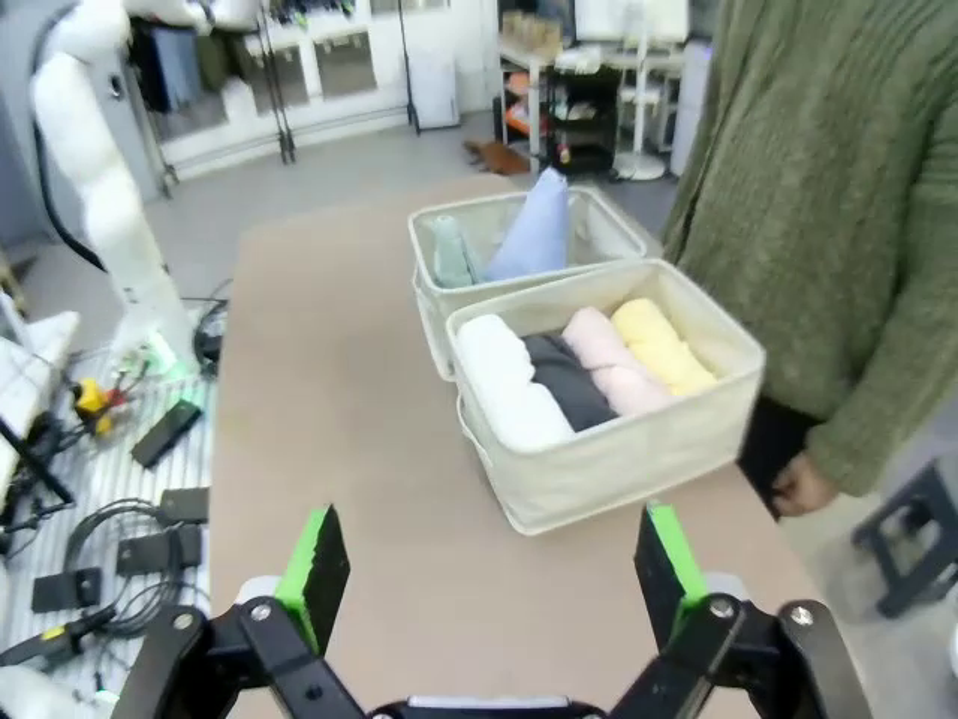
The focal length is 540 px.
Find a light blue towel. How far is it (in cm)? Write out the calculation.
Pixel: (533, 247)
Edge pixels: (513, 220), (567, 251)
Size in the image = √((567 - 513)² + (251 - 220)²) = 62 px
Actual size ≈ 8.8 cm
Distance from the camera = focal length · actual size / size in the image = 540 · 8.8 / 62 = 76.6 cm
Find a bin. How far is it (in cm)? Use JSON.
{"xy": [623, 460], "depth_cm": 49.1}
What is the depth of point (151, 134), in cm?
358.5
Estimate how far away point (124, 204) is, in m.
0.765
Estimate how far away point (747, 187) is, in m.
0.556
